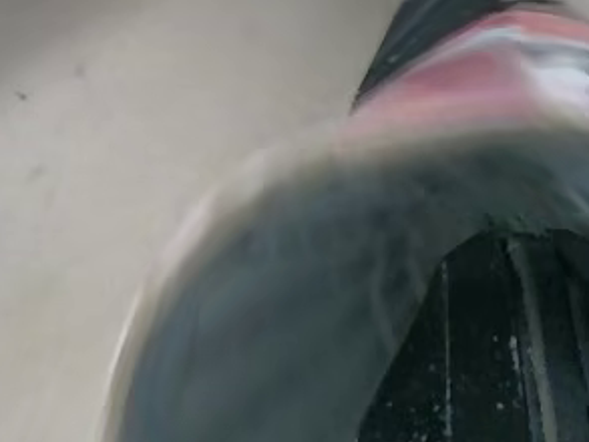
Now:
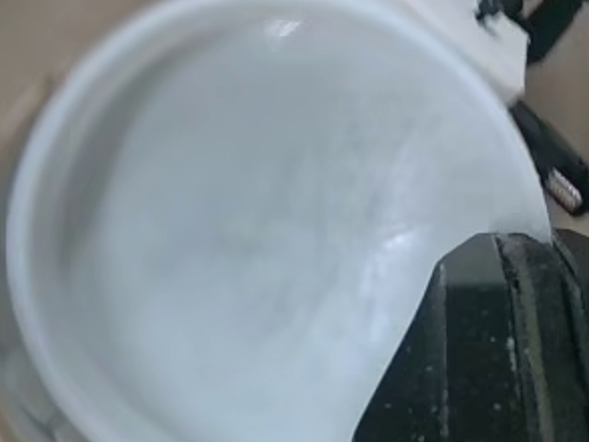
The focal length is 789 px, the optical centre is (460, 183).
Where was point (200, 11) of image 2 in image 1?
moved
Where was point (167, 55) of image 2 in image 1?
moved
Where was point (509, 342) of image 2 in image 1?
on the gripper
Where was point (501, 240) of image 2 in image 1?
on the gripper
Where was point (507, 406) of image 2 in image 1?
on the gripper
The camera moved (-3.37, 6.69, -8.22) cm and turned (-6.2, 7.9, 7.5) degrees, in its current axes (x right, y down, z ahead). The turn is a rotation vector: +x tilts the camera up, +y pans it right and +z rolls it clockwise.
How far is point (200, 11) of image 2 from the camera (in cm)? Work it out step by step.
Same point in image 1: it moved, so can't triangulate
Depth: about 9.5 cm
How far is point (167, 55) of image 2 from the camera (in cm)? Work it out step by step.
Same point in image 1: it moved, so can't triangulate
Depth: about 9.5 cm
